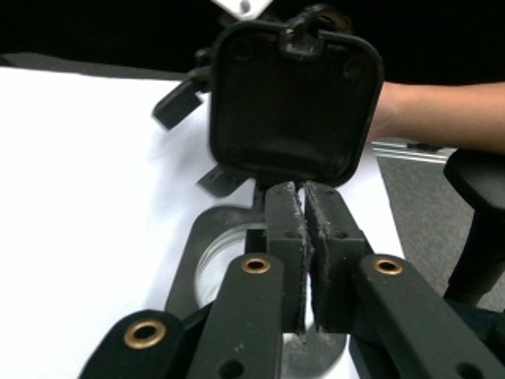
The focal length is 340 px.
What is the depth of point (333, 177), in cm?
17.6
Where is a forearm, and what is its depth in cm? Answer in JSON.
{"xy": [488, 119], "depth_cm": 30.6}
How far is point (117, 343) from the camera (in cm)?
5.2
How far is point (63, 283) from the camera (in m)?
0.22
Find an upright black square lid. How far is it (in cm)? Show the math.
Pixel: (294, 95)
Endpoints: (210, 86), (377, 101)
Apparent size = √((377 - 210)² + (101 - 86)²) = 168 px
Actual size ≈ 7.5 cm
Distance = focal length × actual size / apparent size = 340 × 7.5 / 168 = 15.2 cm
